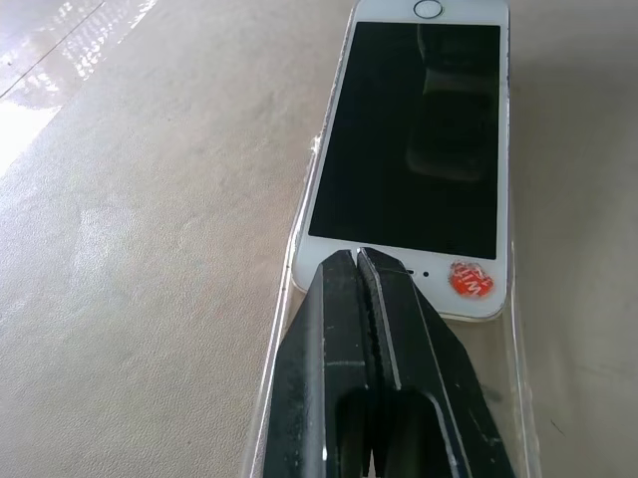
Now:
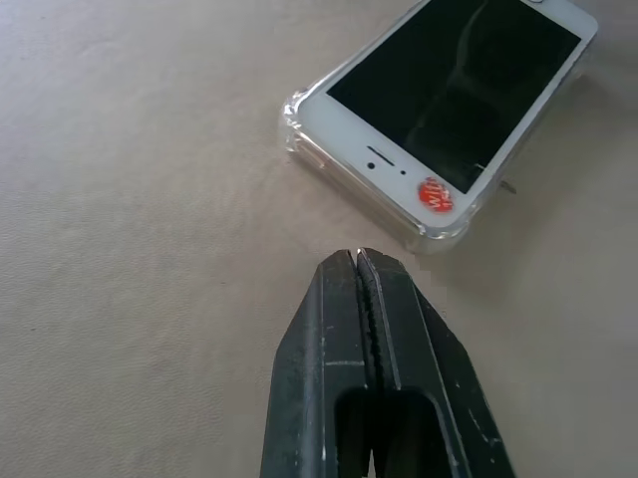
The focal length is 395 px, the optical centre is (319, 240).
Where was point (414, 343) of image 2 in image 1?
on the gripper
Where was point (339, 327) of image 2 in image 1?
on the gripper
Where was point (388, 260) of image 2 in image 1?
on the gripper
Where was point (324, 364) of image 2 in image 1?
on the gripper
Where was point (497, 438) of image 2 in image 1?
on the gripper
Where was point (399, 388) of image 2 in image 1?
on the gripper
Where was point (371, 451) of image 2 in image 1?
on the gripper
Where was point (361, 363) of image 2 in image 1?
on the gripper
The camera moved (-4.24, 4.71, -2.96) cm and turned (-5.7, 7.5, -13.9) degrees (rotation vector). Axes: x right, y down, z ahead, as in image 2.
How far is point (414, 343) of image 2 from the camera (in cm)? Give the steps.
Same point in image 1: it moves with the camera, so can't triangulate
Depth by eye ≈ 6.2 cm
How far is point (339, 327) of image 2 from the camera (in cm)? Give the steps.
Same point in image 1: it moves with the camera, so can't triangulate
Depth by eye ≈ 6.4 cm
